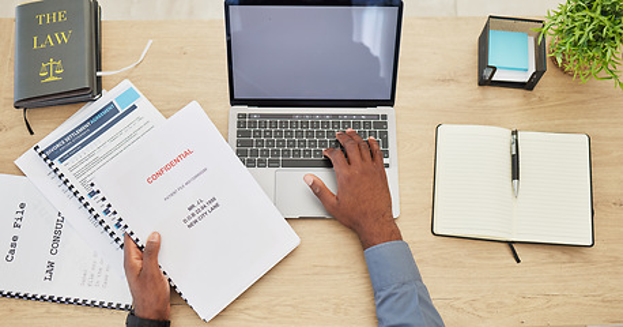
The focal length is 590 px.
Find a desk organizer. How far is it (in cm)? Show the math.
Position in the image: (536, 52)
Edges: (493, 85), (531, 19)
Size in pixels = √((531 - 493)² + (85 - 19)²) = 76 px
Physical size ≈ 13.9 cm
Depth = focal length · physical size / size in pixels = 590 · 13.9 / 76 = 107.9 cm
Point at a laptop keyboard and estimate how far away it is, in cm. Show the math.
Position in the image: (301, 138)
Edges: (236, 143), (386, 130)
Size in pixels = √((386 - 236)² + (143 - 130)²) = 151 px
Physical size ≈ 27.3 cm
Depth = focal length · physical size / size in pixels = 590 · 27.3 / 151 = 106.7 cm
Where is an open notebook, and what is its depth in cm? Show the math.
Position in the image: (494, 194)
Edges: (435, 175), (591, 198)
Size in pixels = √((591 - 435)² + (198 - 175)²) = 158 px
Physical size ≈ 27.4 cm
Depth = focal length · physical size / size in pixels = 590 · 27.4 / 158 = 102.3 cm
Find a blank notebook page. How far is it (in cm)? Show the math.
Position in the image: (554, 188)
Edges: (552, 134), (557, 241)
Size in pixels = √((557 - 552)² + (241 - 134)²) = 107 px
Physical size ≈ 18.8 cm
Depth = focal length · physical size / size in pixels = 590 · 18.8 / 107 = 103.7 cm
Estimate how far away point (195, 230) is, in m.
1.005
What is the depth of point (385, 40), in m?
1.008
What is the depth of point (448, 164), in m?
1.059
